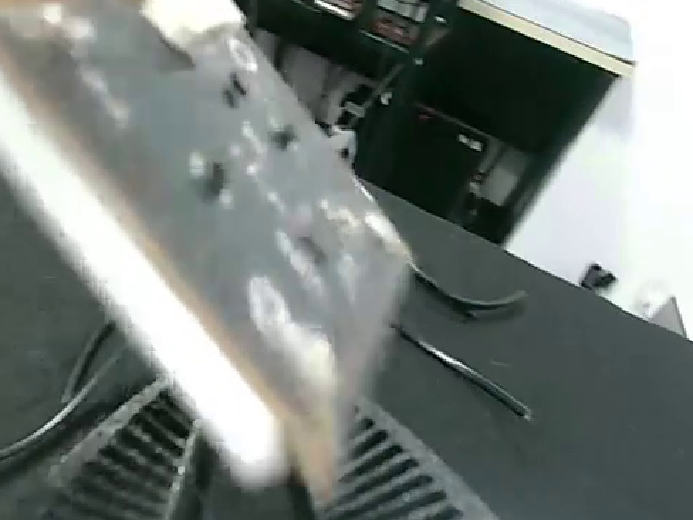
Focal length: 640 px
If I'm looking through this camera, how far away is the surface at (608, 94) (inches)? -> 53.9 in from the camera.
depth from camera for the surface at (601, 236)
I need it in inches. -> The depth is 58.6 in.
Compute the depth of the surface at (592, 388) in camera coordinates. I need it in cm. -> The surface at (592, 388) sits about 37.5 cm away.
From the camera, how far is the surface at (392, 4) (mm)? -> About 1151 mm from the camera.
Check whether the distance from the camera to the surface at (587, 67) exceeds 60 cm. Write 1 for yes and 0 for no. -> 1
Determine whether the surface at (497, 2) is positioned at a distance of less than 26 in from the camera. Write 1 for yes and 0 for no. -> 0
